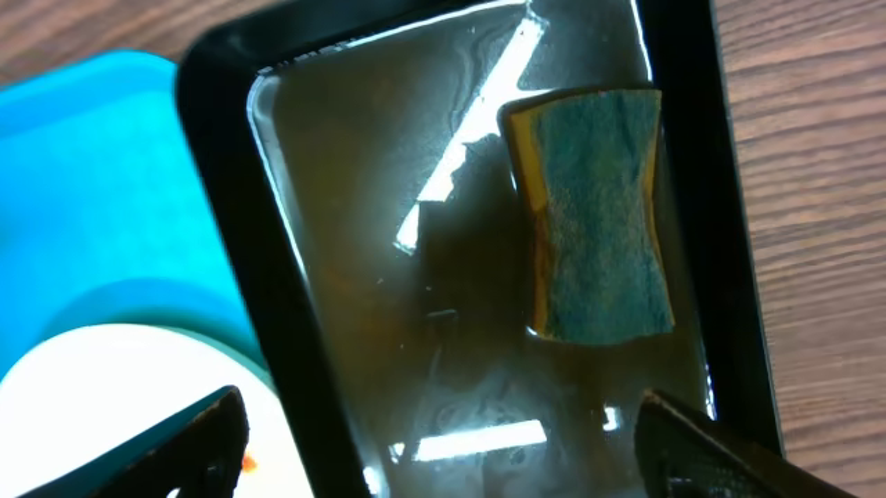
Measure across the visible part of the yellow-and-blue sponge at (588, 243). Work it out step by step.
Real size ≈ 9.5 cm
Endpoints: (580, 90), (594, 344)
Size in pixels = √((594 − 580)² + (344 − 90)²) = 254 px
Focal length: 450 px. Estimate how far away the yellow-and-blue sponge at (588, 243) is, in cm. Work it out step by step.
Distance from the camera = focal length × real size / size in pixels = 450 × 9.5 / 254 = 16.8 cm
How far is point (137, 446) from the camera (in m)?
0.067
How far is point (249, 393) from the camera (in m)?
0.226
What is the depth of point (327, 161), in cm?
20.3
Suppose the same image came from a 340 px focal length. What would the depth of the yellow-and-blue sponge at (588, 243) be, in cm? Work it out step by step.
Distance from the camera = focal length × real size / size in pixels = 340 × 9.5 / 254 = 12.7 cm
